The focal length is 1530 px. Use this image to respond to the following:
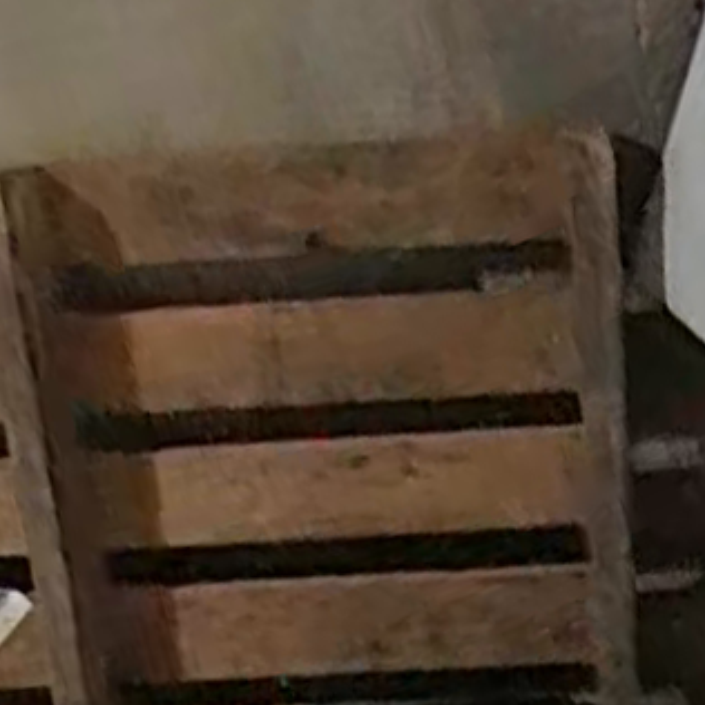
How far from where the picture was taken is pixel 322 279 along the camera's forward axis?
1.21 metres

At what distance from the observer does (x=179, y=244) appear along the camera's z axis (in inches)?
47.67

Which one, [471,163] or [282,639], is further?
[282,639]

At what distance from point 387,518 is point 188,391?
0.20m

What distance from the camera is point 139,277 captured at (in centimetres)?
122.5

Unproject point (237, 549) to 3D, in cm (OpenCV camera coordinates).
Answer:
(-9.7, 16.8, 130.1)

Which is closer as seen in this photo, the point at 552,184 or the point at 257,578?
the point at 552,184

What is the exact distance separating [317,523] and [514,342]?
0.810 ft

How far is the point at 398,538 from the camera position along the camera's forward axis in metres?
1.29

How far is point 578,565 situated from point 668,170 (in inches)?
12.82

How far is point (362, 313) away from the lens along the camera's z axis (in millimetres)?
1225

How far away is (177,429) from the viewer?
50.54 inches

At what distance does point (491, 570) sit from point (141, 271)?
14.63 inches

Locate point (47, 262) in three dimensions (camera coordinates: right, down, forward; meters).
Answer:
(-0.231, -0.068, 1.209)

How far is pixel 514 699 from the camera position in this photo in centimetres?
129.6

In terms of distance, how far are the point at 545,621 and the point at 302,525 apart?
8.75 inches

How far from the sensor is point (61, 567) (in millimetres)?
1312

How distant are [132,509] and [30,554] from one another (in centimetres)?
9.8

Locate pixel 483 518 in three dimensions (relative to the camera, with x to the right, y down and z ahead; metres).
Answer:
(0.108, 0.138, 1.255)

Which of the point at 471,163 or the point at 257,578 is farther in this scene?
the point at 257,578

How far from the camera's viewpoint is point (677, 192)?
1.19 metres
